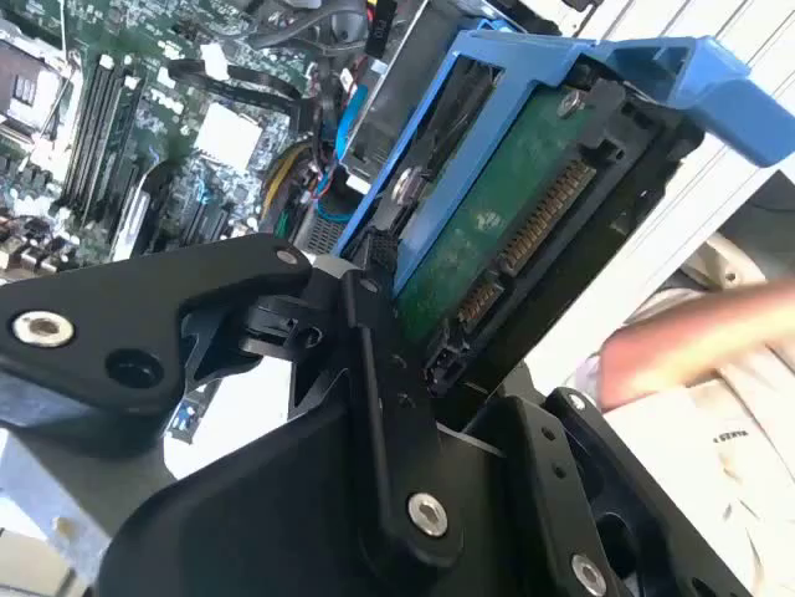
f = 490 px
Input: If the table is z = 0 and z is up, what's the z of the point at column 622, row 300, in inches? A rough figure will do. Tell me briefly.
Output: Its height is 0in.
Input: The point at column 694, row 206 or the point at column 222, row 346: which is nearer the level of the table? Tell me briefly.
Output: It's the point at column 694, row 206.
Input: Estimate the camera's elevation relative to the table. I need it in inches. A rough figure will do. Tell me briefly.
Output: The camera is at 17in.
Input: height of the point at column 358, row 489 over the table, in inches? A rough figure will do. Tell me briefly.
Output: It's 15in up.
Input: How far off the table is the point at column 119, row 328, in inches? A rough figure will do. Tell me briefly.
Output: Its height is 15in.
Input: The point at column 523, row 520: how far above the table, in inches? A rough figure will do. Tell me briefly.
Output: Its height is 15in.
